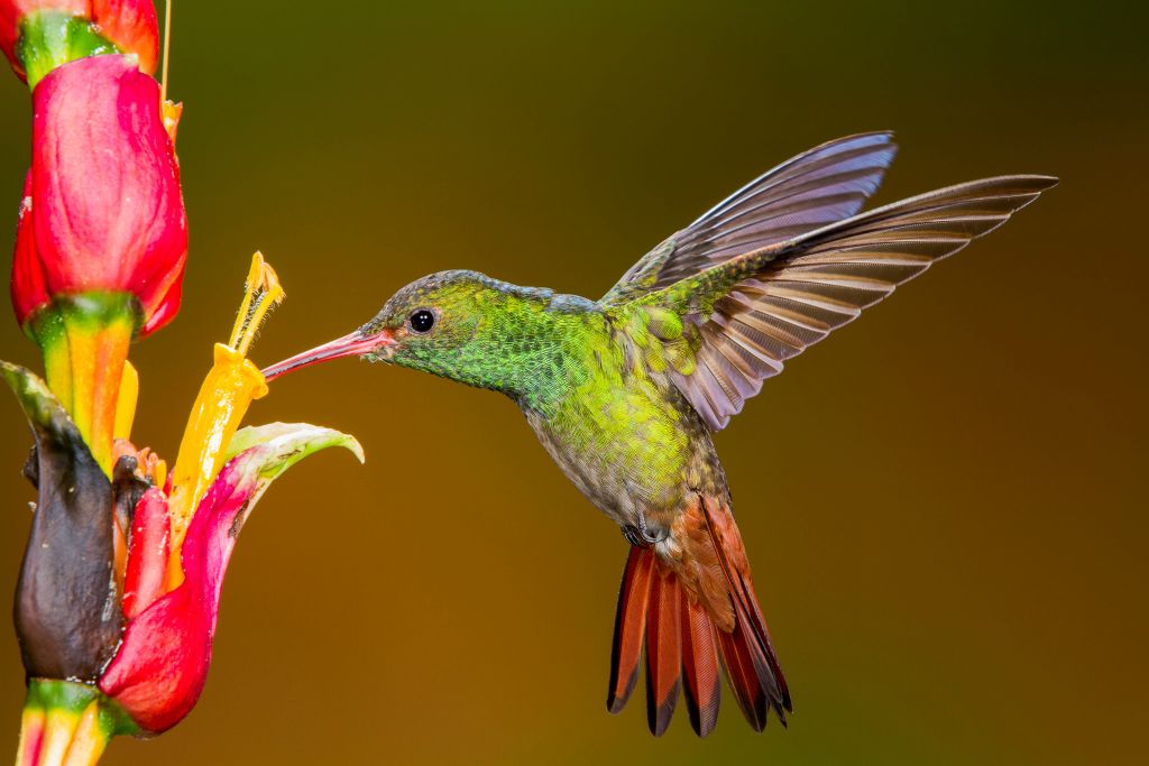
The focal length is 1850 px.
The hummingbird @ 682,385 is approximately 9 cm in width.
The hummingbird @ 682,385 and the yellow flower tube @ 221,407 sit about 9 cm from each other.
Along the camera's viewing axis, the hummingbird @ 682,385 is 27 cm out.
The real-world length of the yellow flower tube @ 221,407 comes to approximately 4 cm.
